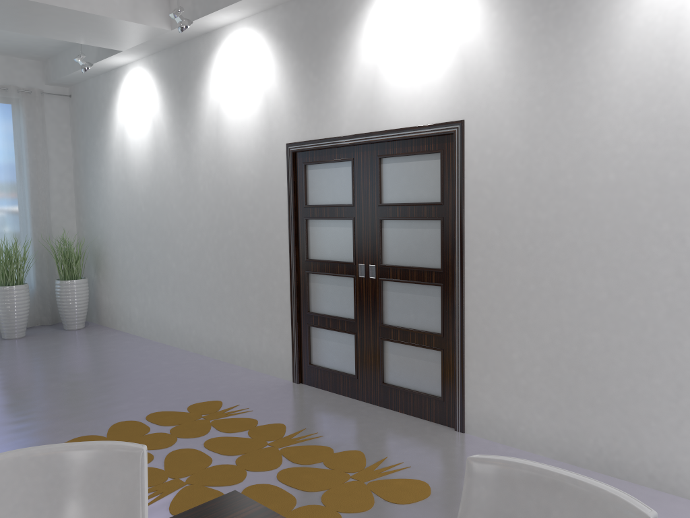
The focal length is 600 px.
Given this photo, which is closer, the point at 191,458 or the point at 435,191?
the point at 191,458

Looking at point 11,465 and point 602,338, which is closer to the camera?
point 11,465

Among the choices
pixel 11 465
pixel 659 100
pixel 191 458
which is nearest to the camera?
pixel 11 465

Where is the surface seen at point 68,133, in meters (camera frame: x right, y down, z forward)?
(-3.79, -1.72, 8.18)

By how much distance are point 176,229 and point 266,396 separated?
7.94 feet

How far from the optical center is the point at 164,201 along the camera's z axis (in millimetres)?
6554

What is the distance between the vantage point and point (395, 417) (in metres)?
4.31

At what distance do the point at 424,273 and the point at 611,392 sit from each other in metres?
1.41

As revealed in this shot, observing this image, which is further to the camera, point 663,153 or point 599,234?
point 599,234

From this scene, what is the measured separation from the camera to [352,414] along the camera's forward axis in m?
4.40

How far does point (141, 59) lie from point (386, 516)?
5.67 metres

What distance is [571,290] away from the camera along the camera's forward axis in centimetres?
341

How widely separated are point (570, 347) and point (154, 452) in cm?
263

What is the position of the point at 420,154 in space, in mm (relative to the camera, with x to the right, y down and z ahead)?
(519, -719, 4125)

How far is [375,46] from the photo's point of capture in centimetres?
428

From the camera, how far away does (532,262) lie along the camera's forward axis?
11.7 ft

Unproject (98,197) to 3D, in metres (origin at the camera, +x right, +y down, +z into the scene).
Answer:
(-3.20, -0.79, 7.75)

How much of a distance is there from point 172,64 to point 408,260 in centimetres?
362

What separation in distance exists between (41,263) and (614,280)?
7250 millimetres

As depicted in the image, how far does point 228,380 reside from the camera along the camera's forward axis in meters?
5.31

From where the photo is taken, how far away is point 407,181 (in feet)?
13.9

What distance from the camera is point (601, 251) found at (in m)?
3.27

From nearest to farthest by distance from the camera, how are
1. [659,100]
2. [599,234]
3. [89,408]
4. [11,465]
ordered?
[11,465]
[659,100]
[599,234]
[89,408]
